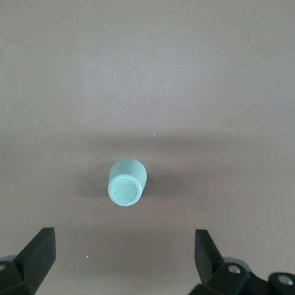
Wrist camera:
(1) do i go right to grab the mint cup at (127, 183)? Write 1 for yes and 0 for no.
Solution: 0
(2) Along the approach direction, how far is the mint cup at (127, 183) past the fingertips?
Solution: 0.229 m
